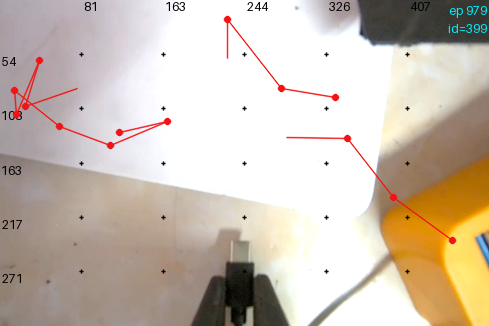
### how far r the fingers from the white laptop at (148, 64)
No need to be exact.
86 mm.

